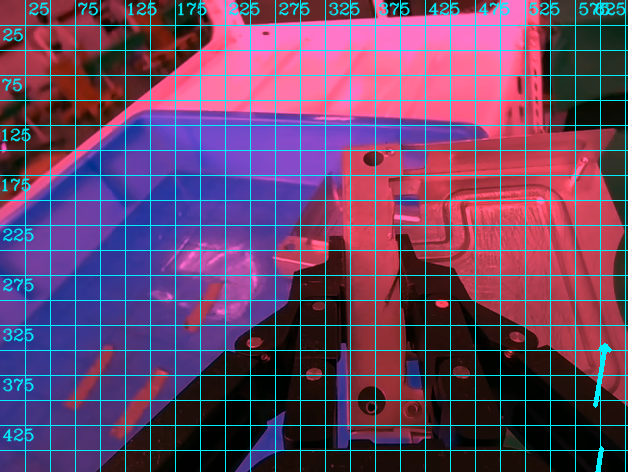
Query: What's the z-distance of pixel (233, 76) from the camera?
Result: 0.67 metres.
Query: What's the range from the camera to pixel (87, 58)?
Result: 3.89 metres.
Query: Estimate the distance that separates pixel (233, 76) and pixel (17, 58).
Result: 4.22 metres.
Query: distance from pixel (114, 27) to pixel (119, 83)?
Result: 0.52 metres.
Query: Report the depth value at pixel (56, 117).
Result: 3.84 metres.
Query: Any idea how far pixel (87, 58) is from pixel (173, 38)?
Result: 0.78 metres.
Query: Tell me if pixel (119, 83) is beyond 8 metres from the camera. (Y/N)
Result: N.
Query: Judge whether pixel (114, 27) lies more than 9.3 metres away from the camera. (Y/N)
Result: N.
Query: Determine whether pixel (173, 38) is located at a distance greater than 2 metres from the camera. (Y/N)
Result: Y.
